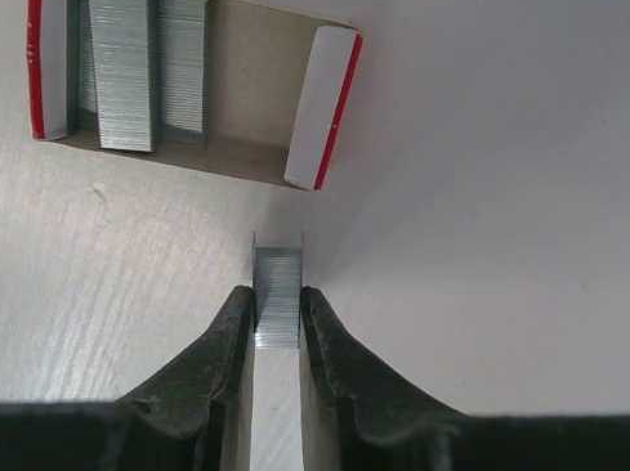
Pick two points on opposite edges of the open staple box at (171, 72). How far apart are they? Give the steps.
Physical span ≈ 6.8 cm
Opposite edges: (27, 45), (344, 106)
Span in pixels = √((344 − 27)² + (106 − 45)²) = 323 px
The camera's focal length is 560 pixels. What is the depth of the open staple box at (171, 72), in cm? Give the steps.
Distance from the camera = focal length × physical span / span in pixels = 560 × 6.8 / 323 = 11.8 cm
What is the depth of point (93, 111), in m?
0.129
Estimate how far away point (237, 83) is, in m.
0.127
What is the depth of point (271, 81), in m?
0.126
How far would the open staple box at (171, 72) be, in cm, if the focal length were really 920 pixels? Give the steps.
Distance from the camera = focal length × physical span / span in pixels = 920 × 6.8 / 323 = 19.4 cm
